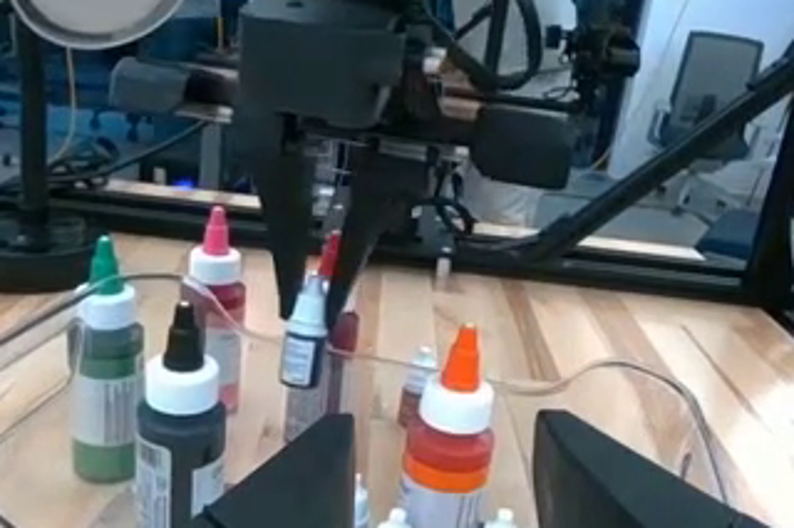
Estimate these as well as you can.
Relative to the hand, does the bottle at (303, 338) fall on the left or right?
Left

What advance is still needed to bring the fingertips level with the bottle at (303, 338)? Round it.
9 in

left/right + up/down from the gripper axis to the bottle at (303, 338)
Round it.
Left 2 in, down 3 in

